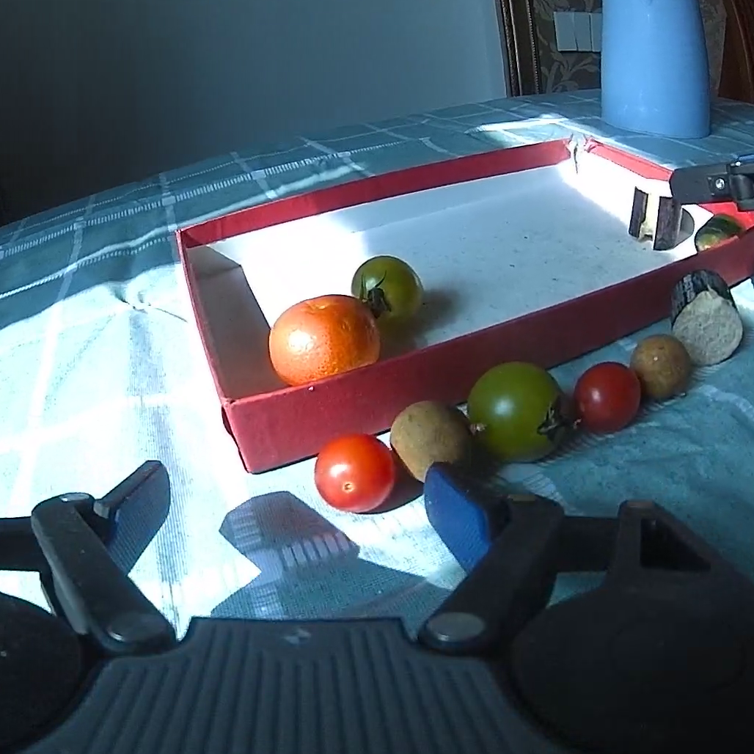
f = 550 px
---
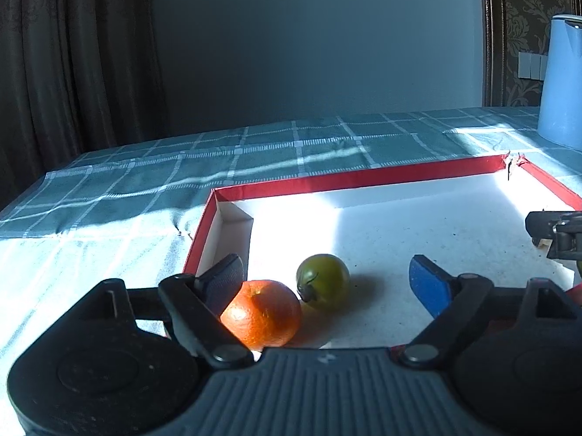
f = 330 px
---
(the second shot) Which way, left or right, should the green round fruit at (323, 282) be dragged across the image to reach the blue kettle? Right
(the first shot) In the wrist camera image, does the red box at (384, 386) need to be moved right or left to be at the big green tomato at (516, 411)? Right
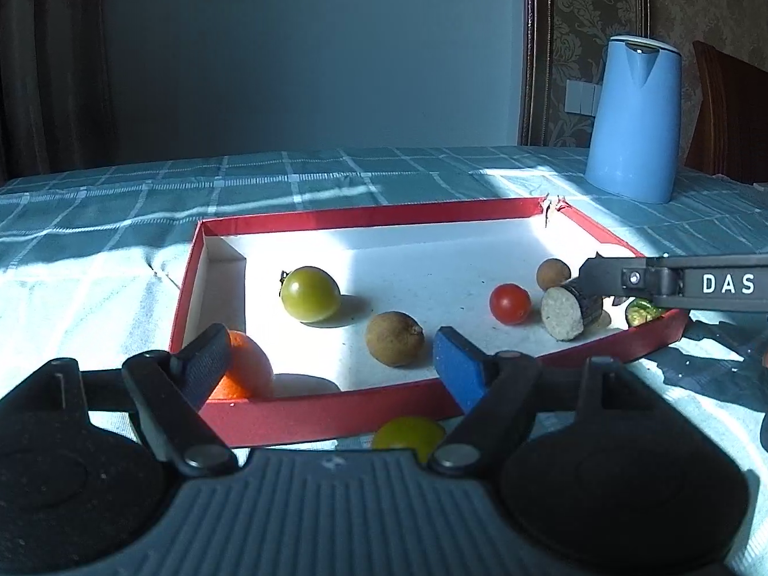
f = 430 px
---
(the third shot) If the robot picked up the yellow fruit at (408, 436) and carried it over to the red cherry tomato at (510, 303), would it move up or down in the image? Up
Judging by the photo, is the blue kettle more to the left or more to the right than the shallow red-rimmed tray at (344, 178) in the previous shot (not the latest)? Right
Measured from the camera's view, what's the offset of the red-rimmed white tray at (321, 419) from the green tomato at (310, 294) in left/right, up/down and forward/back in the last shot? 8mm right, 41mm down, 79mm back
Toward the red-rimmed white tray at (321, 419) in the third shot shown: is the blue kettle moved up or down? Down
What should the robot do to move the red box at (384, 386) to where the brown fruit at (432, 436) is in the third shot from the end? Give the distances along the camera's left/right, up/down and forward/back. 11mm right, 14mm down, 24mm back
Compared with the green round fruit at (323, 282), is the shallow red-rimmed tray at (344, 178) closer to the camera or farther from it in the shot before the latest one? Farther
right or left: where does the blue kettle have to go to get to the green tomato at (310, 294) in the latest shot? Left
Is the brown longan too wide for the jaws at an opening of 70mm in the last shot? Nope
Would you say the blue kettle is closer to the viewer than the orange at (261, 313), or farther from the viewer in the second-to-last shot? Farther
